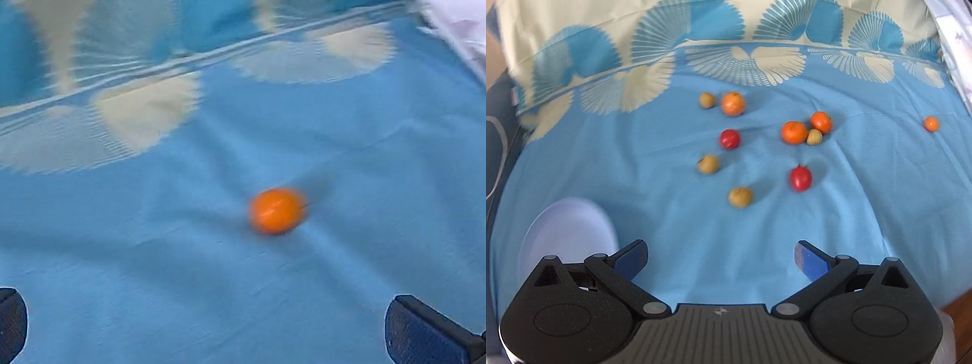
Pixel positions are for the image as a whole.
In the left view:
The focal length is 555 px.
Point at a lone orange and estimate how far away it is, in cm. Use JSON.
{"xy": [276, 212], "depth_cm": 41.0}
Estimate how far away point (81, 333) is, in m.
0.34
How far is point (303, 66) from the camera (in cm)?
63.6
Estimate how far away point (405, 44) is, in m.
0.68
